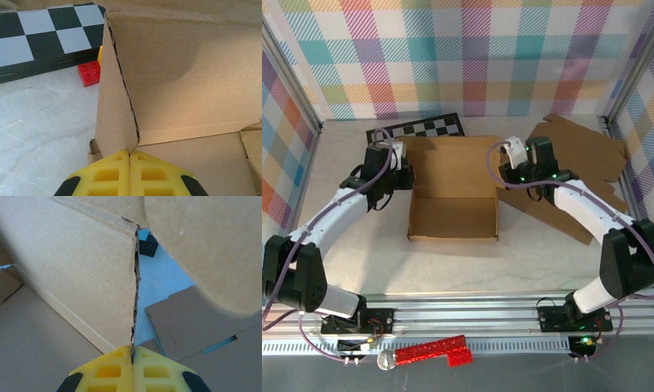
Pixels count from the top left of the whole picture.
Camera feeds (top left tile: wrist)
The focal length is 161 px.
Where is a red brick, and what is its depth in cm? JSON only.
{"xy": [89, 73], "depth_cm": 24.6}
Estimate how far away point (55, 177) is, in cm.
20.9
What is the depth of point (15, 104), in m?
0.22
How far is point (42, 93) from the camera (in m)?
0.24
